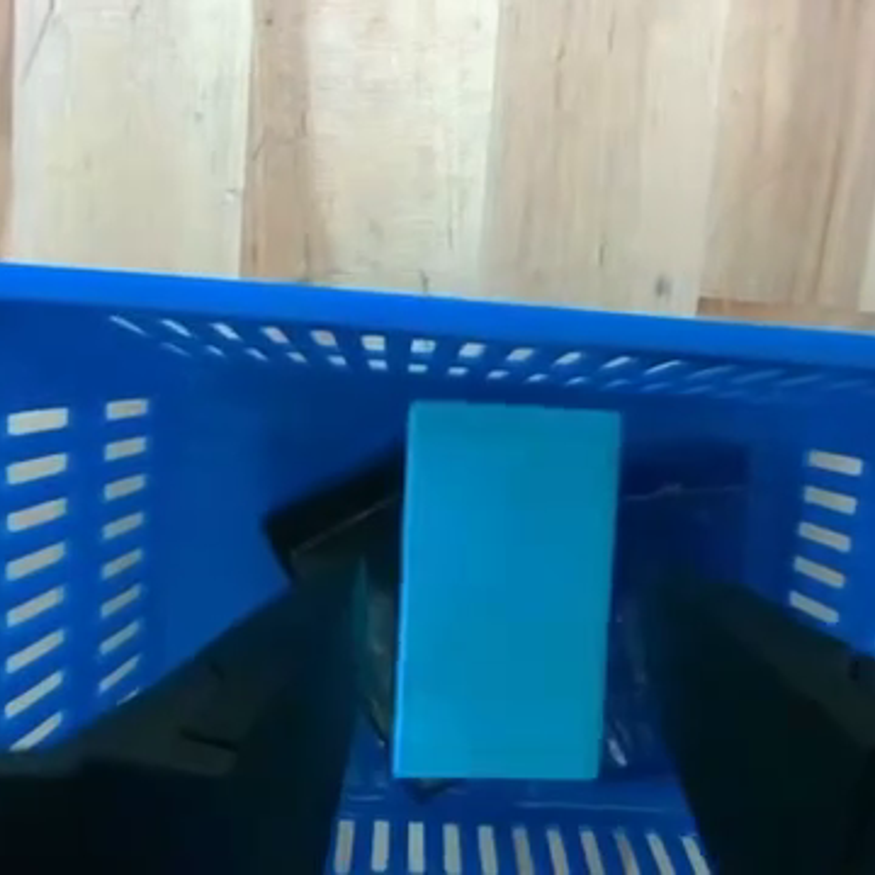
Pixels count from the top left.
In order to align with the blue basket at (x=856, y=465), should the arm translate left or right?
Right.
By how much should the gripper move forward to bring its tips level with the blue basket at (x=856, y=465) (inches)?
About 1.4 in.
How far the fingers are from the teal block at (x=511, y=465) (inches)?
About 0.9 in.
